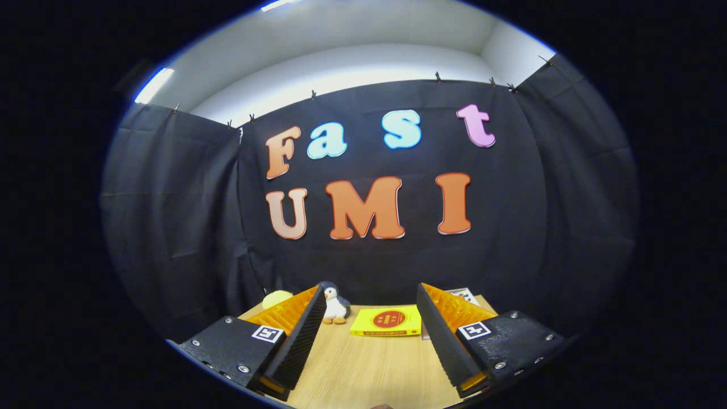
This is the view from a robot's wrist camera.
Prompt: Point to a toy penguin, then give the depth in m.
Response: column 335, row 304, 0.672 meters

